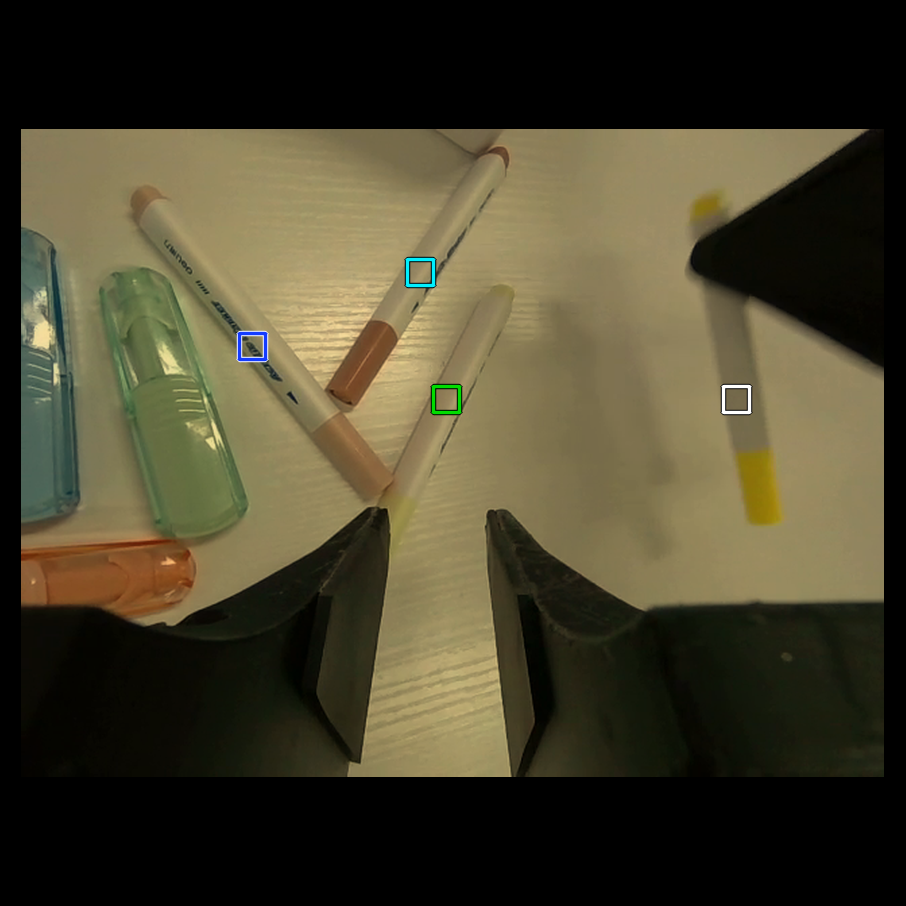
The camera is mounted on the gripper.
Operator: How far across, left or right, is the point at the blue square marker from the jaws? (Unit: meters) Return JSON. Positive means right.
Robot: {"right_m": -0.061}
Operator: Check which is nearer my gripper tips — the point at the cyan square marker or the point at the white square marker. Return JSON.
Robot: {"result": "point at the cyan square marker"}
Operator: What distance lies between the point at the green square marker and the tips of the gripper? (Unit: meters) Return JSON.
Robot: {"result_m": 0.060}
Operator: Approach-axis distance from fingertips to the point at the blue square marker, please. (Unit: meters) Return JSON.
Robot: {"result_m": 0.057}
